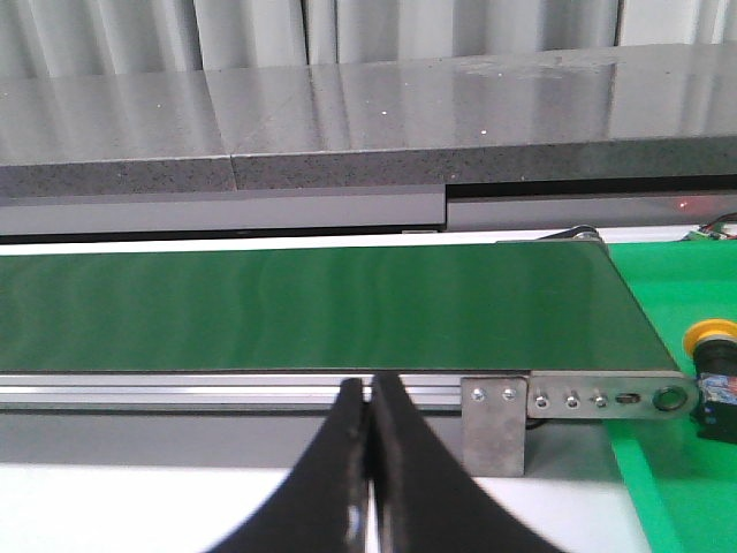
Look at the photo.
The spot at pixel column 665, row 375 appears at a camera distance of 282 mm.
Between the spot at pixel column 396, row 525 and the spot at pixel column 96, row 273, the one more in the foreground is the spot at pixel column 396, row 525.
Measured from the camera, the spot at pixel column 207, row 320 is 357 mm away.
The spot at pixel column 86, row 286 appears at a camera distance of 408 mm.
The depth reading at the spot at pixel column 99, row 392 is 322 mm.
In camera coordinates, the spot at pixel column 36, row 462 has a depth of 356 mm.
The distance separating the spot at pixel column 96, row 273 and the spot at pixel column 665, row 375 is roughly 380 mm.
